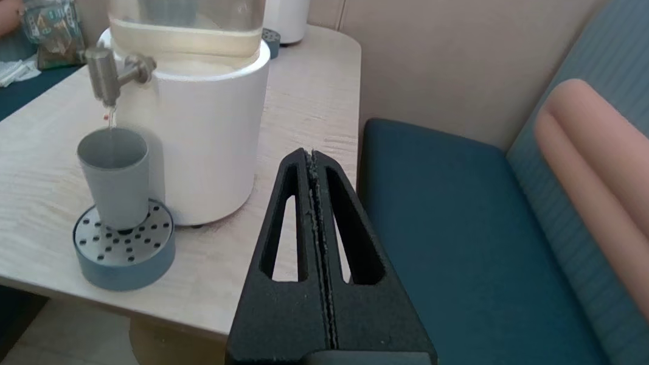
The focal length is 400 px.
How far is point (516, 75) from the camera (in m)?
1.327
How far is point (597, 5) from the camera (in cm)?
114.6
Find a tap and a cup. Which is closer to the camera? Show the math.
Tap: at (107, 79), depth ≈ 39.4 cm
Cup: at (112, 151), depth ≈ 47.8 cm
Comparison: 39.4 < 47.8
Answer: tap
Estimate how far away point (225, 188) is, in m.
0.547
